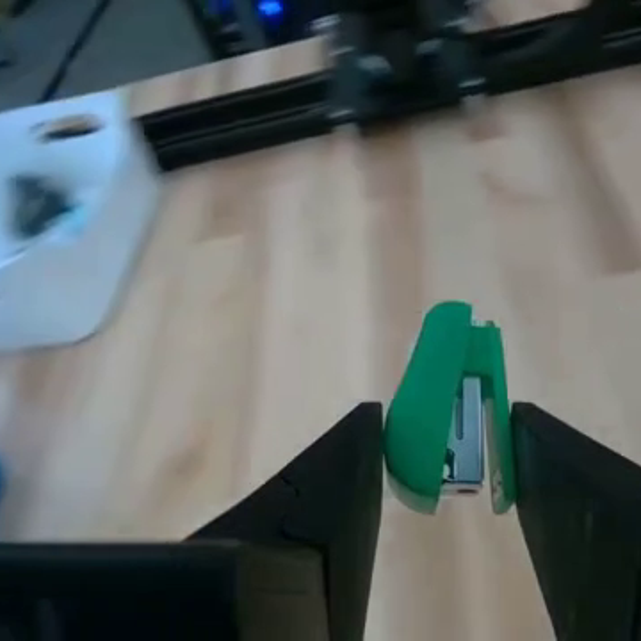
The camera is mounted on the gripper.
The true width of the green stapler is 22 mm.
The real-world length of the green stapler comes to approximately 36 mm.
